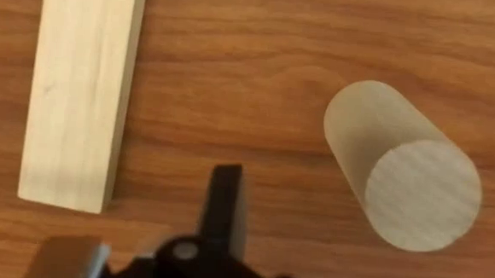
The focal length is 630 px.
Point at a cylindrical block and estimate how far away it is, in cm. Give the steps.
Location: (410, 172)
Edge pixels: (360, 204), (436, 128)
Size in the image = sqrt((436 - 360)**2 + (204 - 128)**2) = 107 px
True size ~ 2.9 cm
Distance = focal length * true size / size in the image = 630 * 2.9 / 107 = 17.1 cm
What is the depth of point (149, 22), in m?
0.220
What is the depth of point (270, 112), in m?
0.225
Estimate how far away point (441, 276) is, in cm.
23.7
